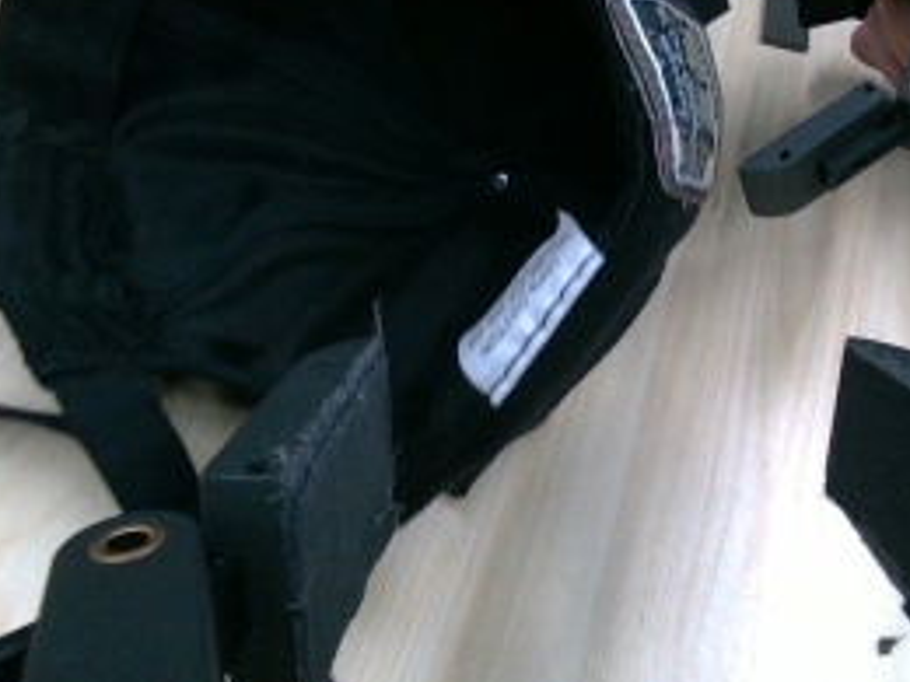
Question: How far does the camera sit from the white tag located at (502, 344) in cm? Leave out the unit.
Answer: 12.1

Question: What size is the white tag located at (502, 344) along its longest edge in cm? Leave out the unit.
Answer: 2.9

